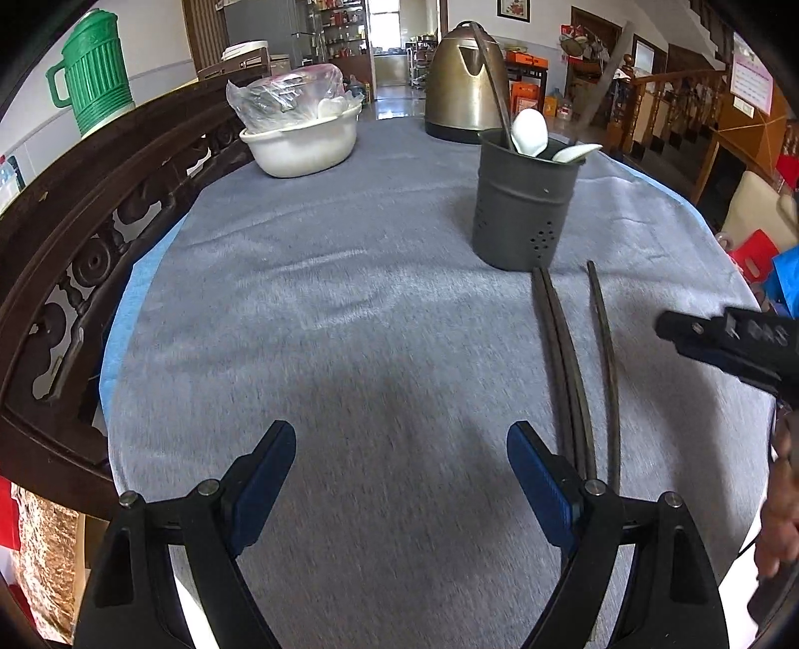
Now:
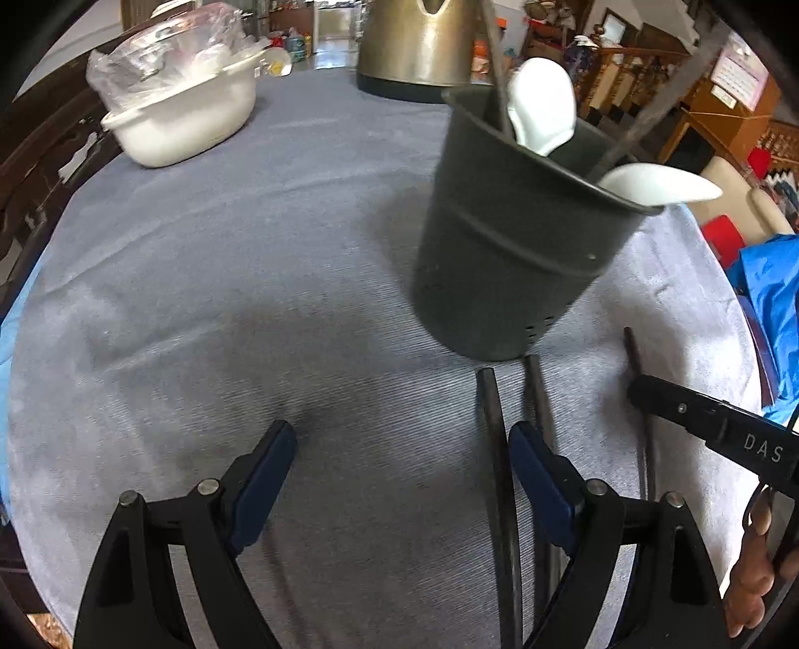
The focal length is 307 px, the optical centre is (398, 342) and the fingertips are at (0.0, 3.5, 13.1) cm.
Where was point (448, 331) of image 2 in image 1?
[491, 252]
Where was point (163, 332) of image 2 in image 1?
[318, 254]
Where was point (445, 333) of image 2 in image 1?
[490, 254]
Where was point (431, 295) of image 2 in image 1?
[482, 230]
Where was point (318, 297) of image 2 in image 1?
[419, 241]
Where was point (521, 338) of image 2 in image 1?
[529, 249]
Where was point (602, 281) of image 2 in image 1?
[600, 244]
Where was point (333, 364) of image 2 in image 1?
[430, 267]
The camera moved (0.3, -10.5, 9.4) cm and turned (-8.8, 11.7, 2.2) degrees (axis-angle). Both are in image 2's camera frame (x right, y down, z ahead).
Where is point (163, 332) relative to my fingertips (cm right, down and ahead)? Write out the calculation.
Same point in image 1: (318, 254)
Lens distortion: large, but it mostly cancels out here
Without the rotation = (318, 254) rotated by (8.8, -11.7, -2.2) degrees = (234, 195)
Parallax in y = 195 − 332 = -137 px
Pixels from centre = 195 − 342 = -147 px
Depth = (focal length × move down − pixels from centre × move ahead) / parallax = (307 × (-10.5) − (-147) × 9.4) / (-137) = (-3223.5 − (-1381.8)) / (-137) = -1841.7 / (-137) = 13.4 cm
Right of the camera ≈ -13.2 cm
Down from the camera ≈ -0.6 cm
From the fingertips = (right, down, depth) − fingertips = (-13.2, -0.6, 13.4) − (0.0, 3.5, 13.1) = (-13.2, -4.1, 0.3) cm
Between the fingers? no
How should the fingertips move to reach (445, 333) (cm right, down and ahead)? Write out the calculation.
Same point in image 1: (490, 254)
Lens distortion: small
Without the rotation = (490, 254) rotated by (8.8, -11.7, -2.2) degrees = (424, 202)
Parallax in y = 202 − 333 = -131 px
Pixels from centre = 202 − 342 = -140 px
Depth = (focal length × move down − pixels from centre × move ahead) / parallax = (307 × (-10.5) − (-140) × 9.4) / (-131) = (-3223.5 − (-1316)) / (-131) = -1907.5 / (-131) = 14.6 cm
Right of the camera = (x − centre x) × depth / focal length = (445 − 398) × 14.6 / 307 = 2.2 cm
Down from the camera = (y − centre y) × depth / focal length = (333 − 342) × 14.6 / 307 = -0.4 cm
From the fingertips = (right, down, depth) − fingertips = (2.2, -0.4, 14.6) − (0.0, 3.5, 13.1) = (2.2, -3.9, 1.5) cm
Between the fingers? no
